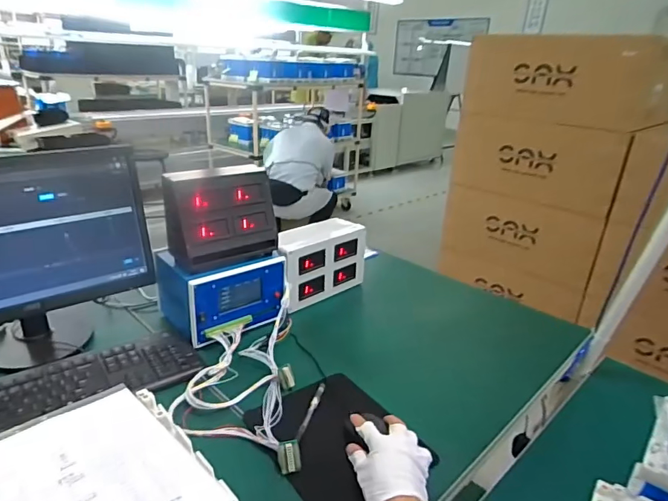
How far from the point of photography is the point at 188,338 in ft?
2.770

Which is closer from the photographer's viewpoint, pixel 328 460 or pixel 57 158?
pixel 328 460

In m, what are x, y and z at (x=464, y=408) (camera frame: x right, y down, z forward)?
(0.360, 0.438, 1.269)

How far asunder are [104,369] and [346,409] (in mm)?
406

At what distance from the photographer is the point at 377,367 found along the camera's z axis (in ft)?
4.561

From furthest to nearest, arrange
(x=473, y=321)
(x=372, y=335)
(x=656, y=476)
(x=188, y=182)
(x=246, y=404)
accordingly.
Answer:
(x=372, y=335), (x=473, y=321), (x=188, y=182), (x=246, y=404), (x=656, y=476)

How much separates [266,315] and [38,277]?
40.9 cm

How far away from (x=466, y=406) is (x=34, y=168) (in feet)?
3.766

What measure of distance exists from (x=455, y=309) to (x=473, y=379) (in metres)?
0.204

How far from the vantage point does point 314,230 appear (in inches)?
40.78

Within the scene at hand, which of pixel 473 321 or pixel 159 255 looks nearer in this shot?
pixel 159 255

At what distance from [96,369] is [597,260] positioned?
1.608m

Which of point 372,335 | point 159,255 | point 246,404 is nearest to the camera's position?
point 246,404

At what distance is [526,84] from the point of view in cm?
179.7

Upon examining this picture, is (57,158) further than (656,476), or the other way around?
(57,158)

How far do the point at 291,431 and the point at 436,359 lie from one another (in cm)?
74.2

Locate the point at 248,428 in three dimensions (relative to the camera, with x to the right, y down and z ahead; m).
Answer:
(-0.126, 0.262, 0.664)

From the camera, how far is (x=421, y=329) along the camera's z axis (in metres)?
1.315

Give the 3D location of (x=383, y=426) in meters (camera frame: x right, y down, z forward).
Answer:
(0.070, 0.249, 0.642)

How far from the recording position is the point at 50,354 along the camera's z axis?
84.7 centimetres

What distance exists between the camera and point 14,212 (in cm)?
74.6

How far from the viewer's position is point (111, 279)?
0.865 m

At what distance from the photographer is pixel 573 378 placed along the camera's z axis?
0.926 meters
